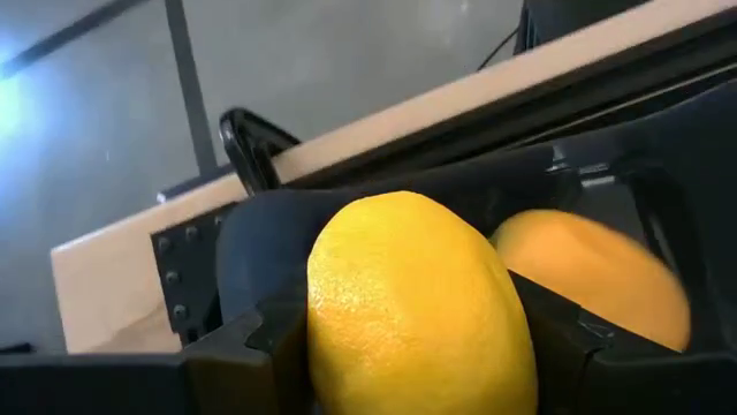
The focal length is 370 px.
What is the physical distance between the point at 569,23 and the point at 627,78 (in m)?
0.045

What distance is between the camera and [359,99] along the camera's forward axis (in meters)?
1.157

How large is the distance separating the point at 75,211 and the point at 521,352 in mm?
1867

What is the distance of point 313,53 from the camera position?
1216 millimetres

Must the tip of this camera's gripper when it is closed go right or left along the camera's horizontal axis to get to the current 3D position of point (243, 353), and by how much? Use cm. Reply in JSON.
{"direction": "left", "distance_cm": 3.0}

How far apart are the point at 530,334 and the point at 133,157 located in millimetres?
1660

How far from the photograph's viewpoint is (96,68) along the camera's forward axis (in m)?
1.503

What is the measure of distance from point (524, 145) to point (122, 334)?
0.277 metres

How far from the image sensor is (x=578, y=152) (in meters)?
0.141

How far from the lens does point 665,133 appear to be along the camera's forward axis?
5.45 inches

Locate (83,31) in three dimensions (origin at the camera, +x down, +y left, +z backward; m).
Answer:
(-0.748, 1.201, -1.537)

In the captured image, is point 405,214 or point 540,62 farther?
point 540,62

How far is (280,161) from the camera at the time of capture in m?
0.217

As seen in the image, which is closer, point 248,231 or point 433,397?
point 433,397

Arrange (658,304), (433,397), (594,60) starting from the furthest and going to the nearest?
(594,60) > (658,304) > (433,397)

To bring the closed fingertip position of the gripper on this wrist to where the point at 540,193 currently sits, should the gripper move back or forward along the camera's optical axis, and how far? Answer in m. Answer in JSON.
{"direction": "forward", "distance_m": 0.034}

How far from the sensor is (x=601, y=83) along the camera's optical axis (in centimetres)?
18.1

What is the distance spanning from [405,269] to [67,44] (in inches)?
82.47

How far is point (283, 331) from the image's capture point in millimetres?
66

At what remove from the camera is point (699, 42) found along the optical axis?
17.2 centimetres

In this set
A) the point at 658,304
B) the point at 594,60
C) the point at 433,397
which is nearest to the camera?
the point at 433,397

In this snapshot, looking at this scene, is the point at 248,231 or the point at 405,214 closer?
the point at 405,214

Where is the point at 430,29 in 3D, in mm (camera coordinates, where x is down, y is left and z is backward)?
(-545, -175, -1112)

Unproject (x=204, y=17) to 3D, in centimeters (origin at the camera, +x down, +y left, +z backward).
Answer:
(-71.0, 61.5, -135.8)

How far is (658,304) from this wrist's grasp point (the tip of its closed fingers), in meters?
0.085

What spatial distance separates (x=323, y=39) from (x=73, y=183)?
1180mm

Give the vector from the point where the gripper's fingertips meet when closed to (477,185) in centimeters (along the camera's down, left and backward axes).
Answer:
(-2.9, -3.2, -3.9)
